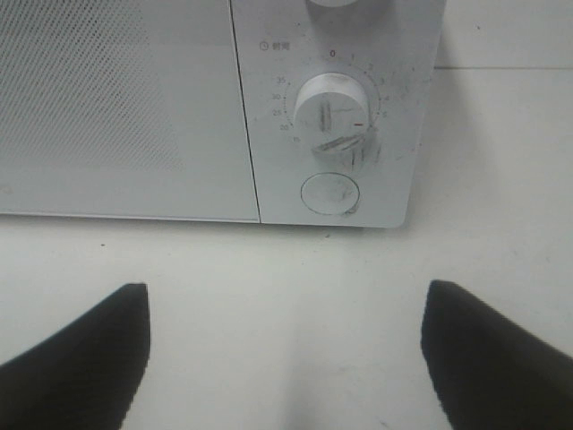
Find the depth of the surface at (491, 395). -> 8.7cm
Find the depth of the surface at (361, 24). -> 19.8cm
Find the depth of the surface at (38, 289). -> 29.0cm
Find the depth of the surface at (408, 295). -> 26.9cm
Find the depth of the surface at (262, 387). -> 23.4cm
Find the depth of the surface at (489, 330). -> 9.0cm
